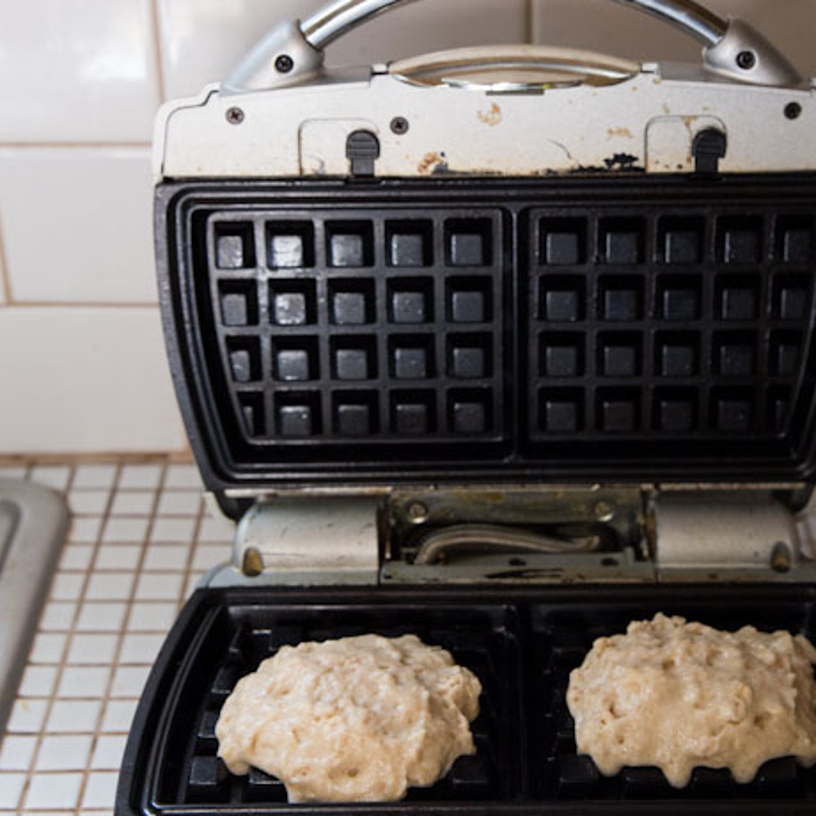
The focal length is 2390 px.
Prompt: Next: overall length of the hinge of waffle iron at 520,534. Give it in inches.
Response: 7.8

